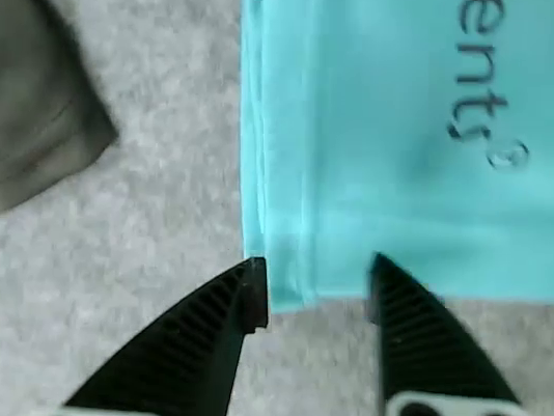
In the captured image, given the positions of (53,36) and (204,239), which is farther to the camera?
(204,239)

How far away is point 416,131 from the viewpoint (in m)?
0.144

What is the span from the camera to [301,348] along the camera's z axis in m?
0.220

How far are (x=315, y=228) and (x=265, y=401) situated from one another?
12.9 cm

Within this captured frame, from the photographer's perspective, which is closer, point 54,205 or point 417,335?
point 417,335

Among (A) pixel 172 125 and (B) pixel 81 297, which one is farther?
(B) pixel 81 297

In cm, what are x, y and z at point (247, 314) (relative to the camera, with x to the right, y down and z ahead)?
(-0.7, 2.6, 11.6)

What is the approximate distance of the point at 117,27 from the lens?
0.158 meters

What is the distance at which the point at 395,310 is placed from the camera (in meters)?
0.107

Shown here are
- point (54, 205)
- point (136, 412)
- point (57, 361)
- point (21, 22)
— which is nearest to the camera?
point (136, 412)

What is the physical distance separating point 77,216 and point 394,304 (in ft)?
0.454

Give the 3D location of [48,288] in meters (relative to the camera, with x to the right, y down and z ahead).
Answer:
(-0.101, 0.036, 0.212)

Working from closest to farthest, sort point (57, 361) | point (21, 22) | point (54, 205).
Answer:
point (21, 22)
point (54, 205)
point (57, 361)

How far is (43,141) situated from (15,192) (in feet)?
0.084

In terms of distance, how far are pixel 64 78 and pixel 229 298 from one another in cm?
9.9

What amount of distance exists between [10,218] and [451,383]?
17.6 cm

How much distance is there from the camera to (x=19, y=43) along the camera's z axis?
148mm

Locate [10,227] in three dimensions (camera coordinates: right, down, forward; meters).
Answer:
(-0.108, 0.008, 0.194)

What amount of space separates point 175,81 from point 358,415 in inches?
7.50

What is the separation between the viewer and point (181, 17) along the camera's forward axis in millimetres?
157

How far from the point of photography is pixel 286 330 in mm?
214

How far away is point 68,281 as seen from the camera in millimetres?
210

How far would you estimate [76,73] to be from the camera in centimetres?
16.3
